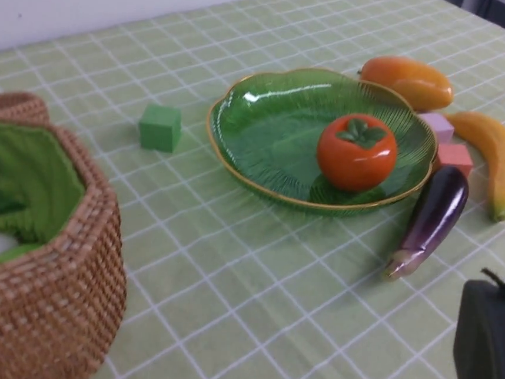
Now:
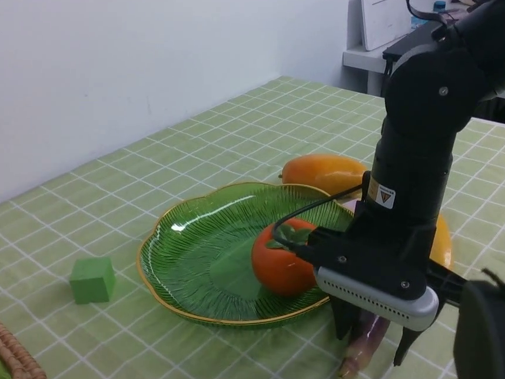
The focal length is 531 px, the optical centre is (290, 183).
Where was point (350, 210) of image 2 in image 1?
[425, 122]
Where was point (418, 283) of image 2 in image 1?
moved
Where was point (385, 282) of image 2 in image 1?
moved
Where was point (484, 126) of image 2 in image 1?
out of view
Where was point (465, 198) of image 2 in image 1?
out of view
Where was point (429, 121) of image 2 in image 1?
moved
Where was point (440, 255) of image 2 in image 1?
out of view
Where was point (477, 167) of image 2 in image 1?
out of view
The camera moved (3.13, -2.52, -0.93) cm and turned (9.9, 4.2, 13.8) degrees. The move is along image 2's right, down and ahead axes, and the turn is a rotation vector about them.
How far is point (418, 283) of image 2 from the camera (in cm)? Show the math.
Same point in image 1: it moved, so can't triangulate
Depth ≈ 37.6 cm
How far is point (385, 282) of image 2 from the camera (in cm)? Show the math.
Same point in image 1: it moved, so can't triangulate
Depth ≈ 38.1 cm
